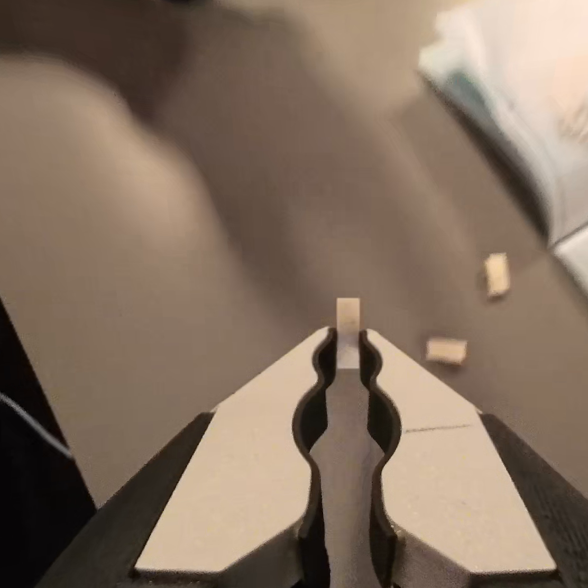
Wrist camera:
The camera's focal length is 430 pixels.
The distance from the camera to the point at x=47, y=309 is 0.208 m.
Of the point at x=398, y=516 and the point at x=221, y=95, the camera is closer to the point at x=398, y=516.
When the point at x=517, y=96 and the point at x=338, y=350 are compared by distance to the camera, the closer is the point at x=338, y=350.
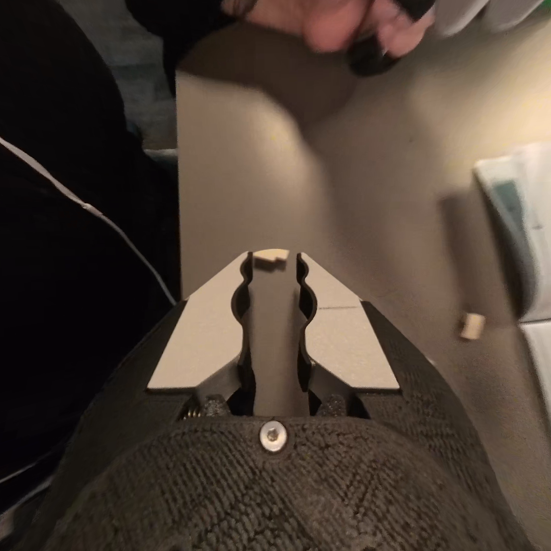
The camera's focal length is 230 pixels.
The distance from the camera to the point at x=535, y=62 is 0.189 m.
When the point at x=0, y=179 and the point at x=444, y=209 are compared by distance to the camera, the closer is the point at x=0, y=179.
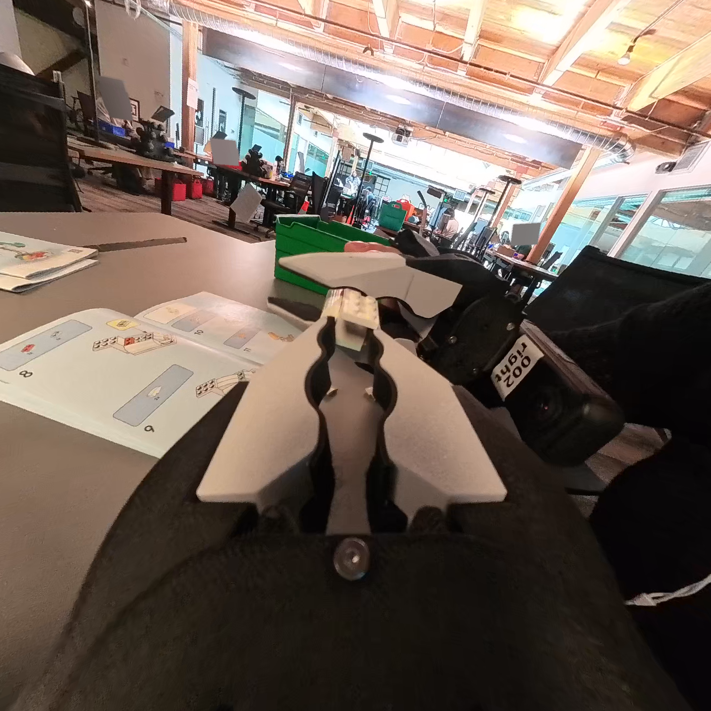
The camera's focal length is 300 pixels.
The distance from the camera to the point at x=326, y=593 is 0.046 m.
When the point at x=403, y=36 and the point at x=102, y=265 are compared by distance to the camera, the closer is the point at x=102, y=265.
